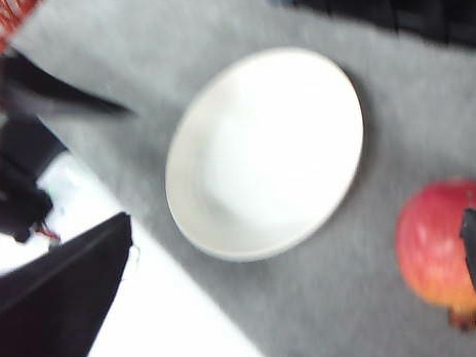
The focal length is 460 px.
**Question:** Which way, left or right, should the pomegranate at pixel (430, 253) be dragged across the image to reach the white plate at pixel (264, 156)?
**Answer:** Left.

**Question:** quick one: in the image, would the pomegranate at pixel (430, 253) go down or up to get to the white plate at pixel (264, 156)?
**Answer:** Up.

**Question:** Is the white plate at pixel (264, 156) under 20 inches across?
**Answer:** Yes.

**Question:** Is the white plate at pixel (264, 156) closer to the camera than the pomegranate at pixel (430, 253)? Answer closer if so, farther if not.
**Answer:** Farther.

